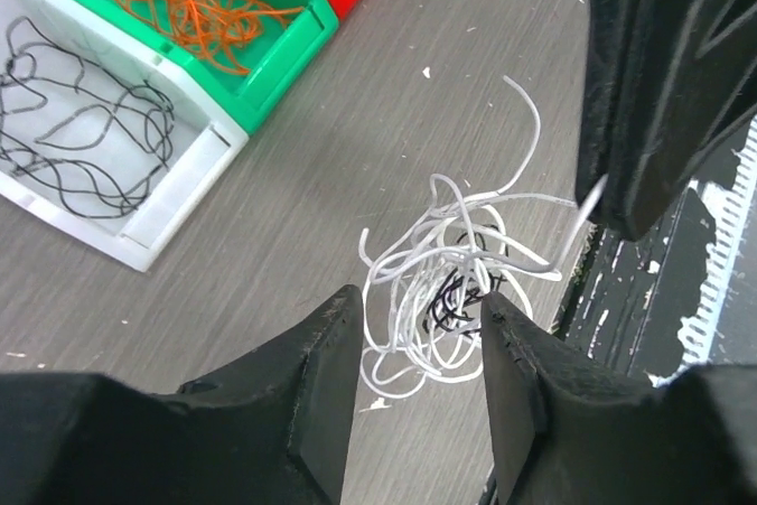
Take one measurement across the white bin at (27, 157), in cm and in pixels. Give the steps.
Real size: about 12.0 cm
Edges: (11, 199), (118, 30)
Size in pixels = sqrt((118 - 11)^2 + (199 - 30)^2) = 200 px
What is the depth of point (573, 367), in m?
0.085
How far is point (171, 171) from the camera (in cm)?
32.2
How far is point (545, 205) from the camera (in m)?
0.421
